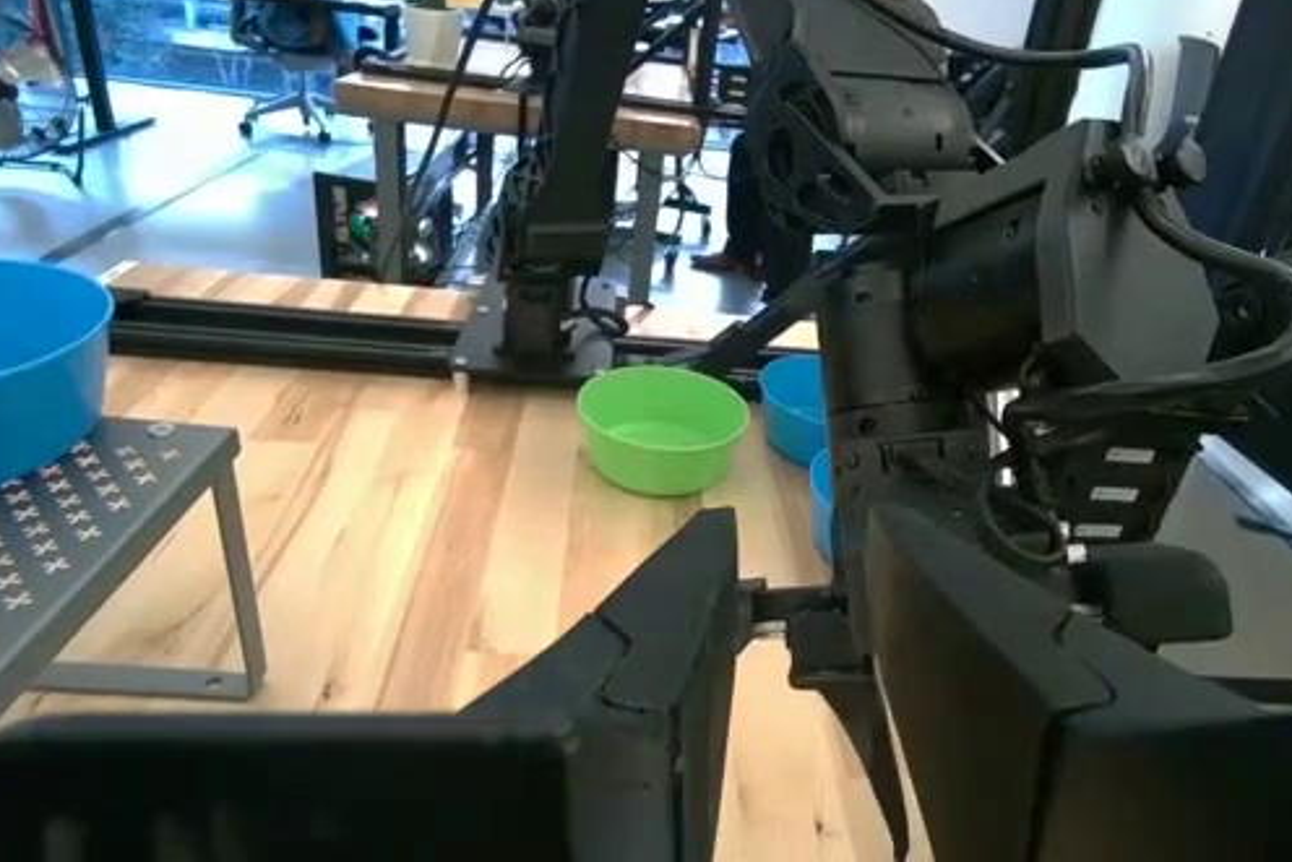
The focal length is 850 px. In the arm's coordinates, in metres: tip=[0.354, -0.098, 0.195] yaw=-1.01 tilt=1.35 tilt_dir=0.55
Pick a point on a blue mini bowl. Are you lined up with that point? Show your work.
Blue mini bowl: pixel (1, 319)
Where the gripper would land if lowered straight down: below the image
Offset right in the image: about -0.297 m
Offset up in the image: about 0.212 m
Image right, in the arm's axes = (cos(yaw), sin(yaw)) = (cos(-1.01), sin(-1.01)) = (0.532, -0.847)
Image up, in the arm's axes = (-sin(yaw), cos(yaw)) = (0.847, 0.532)
Move = offset right * image right + offset up * image up = -0.297 * (0.532, -0.847) + 0.212 * (0.847, 0.532) = (0.022, 0.364) m
New position = tip + move = (0.354, -0.098) + (0.022, 0.364) = (0.376, 0.266) m
Length of the move = sqrt(0.022^2 + 0.364^2) = 0.365 m
Lined up (within 0.02 m)? 0.365 >= 0.02, so no
